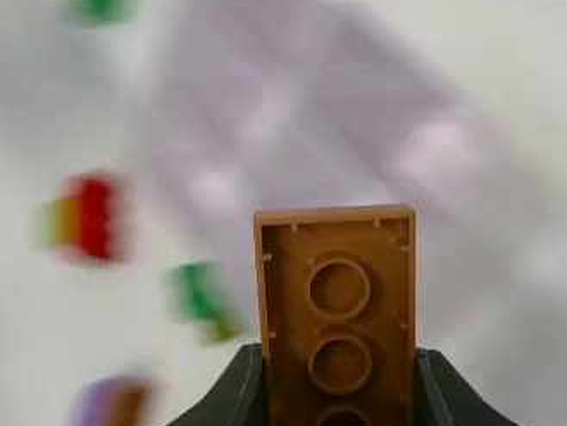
<question>From this vantage point, how far off is the tray at (345,135)?
(A) 53.3 cm
(B) 21.1 cm
(C) 33.5 cm</question>
<answer>(C) 33.5 cm</answer>
<question>Need depth of the orange-brown brick at (336,354) from the camera.
(A) 13.5 cm
(B) 62.0 cm
(C) 28.9 cm</question>
<answer>(A) 13.5 cm</answer>
<question>Need to know if the point at (6,112) is further from the camera than the point at (555,297).
(A) Yes
(B) No</question>
<answer>(A) Yes</answer>
<question>Distance between the point at (550,364) and the point at (555,297) please
(A) 0.9 cm
(B) 6.3 cm
(C) 3.4 cm
(D) 1.8 cm</question>
<answer>(C) 3.4 cm</answer>
<question>Can you tell if the point at (526,95) is closer to the camera than the point at (342,349)?
(A) Yes
(B) No</question>
<answer>(B) No</answer>
<question>What is the direct line distance between the orange-brown brick at (336,354) and the tray at (345,135)?
(A) 15.0 cm
(B) 21.2 cm</question>
<answer>(B) 21.2 cm</answer>
<question>Quick one: depth of the point at (62,14)?
(A) 40.5 cm
(B) 58.1 cm
(C) 19.6 cm
(D) 28.2 cm</question>
<answer>(B) 58.1 cm</answer>
